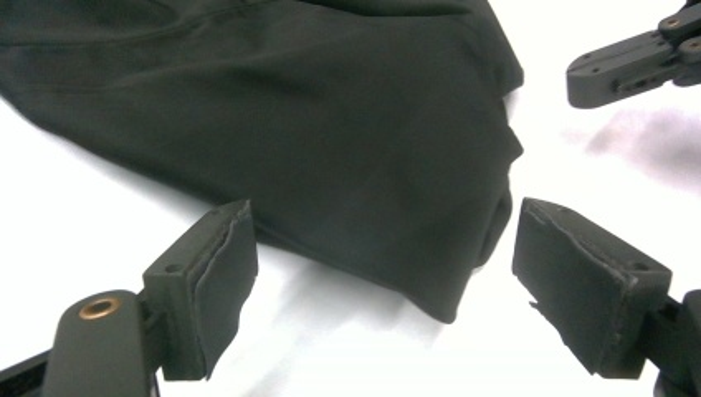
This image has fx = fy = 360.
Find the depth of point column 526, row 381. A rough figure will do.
Point column 526, row 381 appears at a camera distance of 0.14 m.
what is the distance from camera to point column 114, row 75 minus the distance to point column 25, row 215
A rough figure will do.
Taking point column 25, row 215 as the reference, point column 114, row 75 is farther away by 0.04 m.
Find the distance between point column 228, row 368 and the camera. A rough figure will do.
Seen from the camera, point column 228, row 368 lies at a depth of 0.12 m.
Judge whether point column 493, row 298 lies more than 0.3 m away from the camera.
no
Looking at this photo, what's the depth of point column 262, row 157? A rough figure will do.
Point column 262, row 157 is at a depth of 0.16 m.
